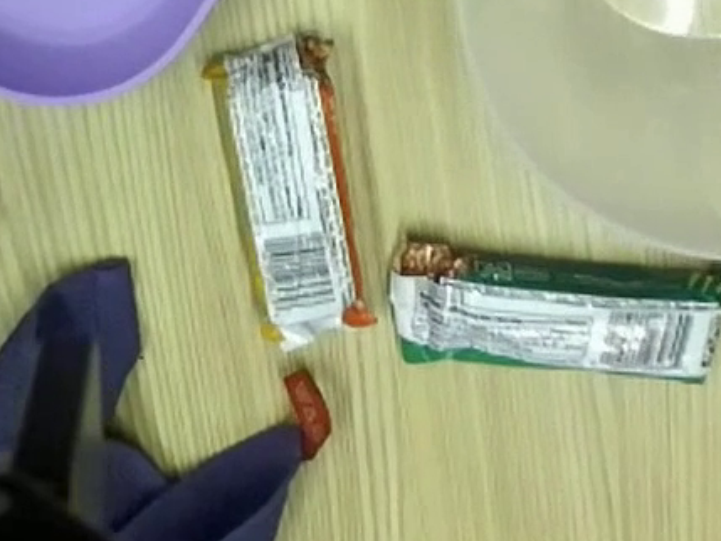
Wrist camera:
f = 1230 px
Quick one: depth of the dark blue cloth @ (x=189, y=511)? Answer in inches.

approximately 21.1 inches

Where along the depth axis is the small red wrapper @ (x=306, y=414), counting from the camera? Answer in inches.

approximately 20.2 inches

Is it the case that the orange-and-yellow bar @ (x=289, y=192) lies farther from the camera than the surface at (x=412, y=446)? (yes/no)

no

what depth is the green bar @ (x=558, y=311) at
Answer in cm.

approximately 48.9 centimetres

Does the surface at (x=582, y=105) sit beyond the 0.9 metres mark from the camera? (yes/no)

no

